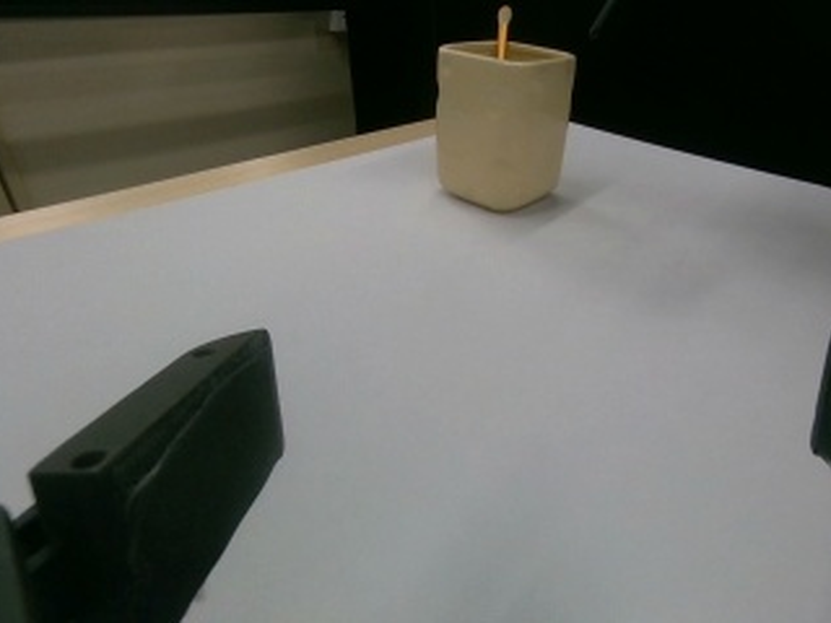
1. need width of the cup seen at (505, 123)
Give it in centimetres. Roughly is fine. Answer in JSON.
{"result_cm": 10}
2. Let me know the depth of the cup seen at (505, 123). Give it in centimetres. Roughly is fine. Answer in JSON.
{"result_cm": 39}
